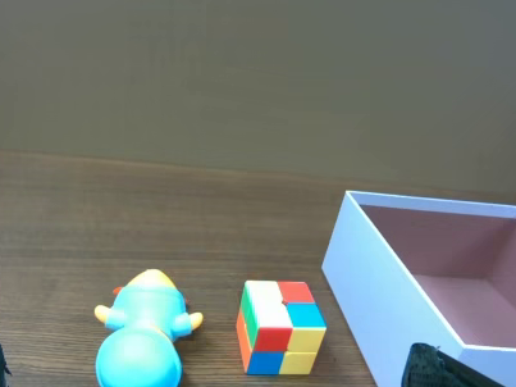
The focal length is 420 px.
If the blue duck toy were slid straight up to the top edge of the photo, would it still be in the right half? Answer in JSON. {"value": "no"}
Would a rightward sideways sweep of the gripper, in the camera's view, be the direction that could clip the colour cube seen at (281, 324)? Answer in JSON. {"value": "yes"}
If a push sent the blue duck toy sliding toward the colour cube seen at (281, 324), which direction would it head from the camera's viewpoint, left or right? Answer in JSON. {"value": "right"}
